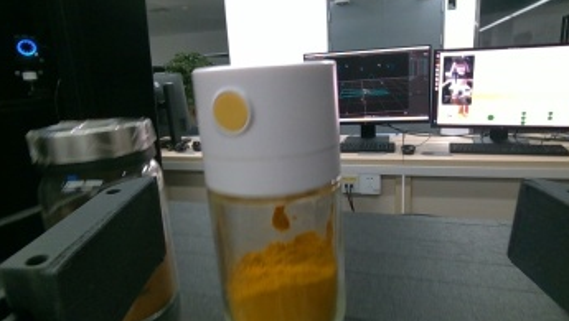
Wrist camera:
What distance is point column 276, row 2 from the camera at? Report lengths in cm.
386.5 cm
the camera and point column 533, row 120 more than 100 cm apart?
yes
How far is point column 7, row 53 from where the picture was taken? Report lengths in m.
1.339 m
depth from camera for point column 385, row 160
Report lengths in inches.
57.5 in
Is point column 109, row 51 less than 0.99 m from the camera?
no
